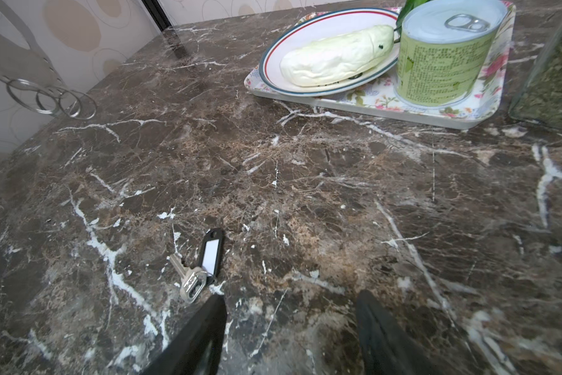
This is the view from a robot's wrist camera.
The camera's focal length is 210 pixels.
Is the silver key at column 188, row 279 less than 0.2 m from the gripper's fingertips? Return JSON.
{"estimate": true}
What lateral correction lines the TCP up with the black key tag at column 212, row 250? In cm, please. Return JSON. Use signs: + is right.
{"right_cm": -7.1}
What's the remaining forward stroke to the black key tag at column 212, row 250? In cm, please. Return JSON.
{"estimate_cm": 8.3}
